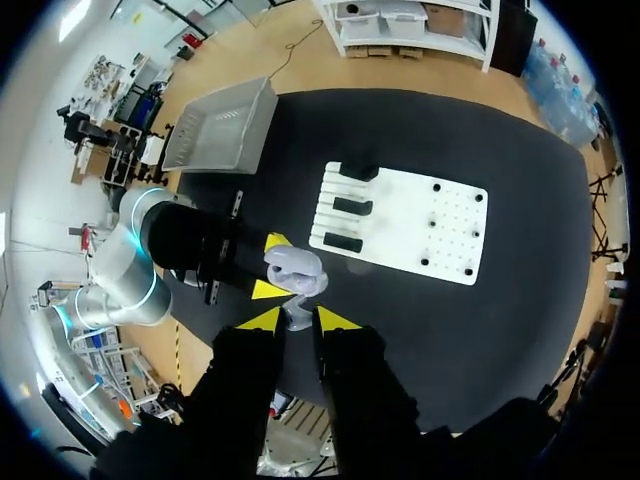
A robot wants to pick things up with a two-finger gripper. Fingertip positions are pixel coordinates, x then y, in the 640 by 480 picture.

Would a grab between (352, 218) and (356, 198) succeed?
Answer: Yes

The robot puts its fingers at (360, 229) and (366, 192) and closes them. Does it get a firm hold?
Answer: Yes

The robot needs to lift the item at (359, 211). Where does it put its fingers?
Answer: [[352, 220], [357, 196]]

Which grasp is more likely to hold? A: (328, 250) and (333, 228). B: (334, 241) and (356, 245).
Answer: A

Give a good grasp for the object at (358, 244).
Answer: [[342, 255], [348, 230]]

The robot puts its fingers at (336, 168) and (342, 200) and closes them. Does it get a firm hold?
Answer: No

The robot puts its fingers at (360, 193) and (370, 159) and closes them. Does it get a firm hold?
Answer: Yes

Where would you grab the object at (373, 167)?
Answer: [[357, 187], [363, 162]]

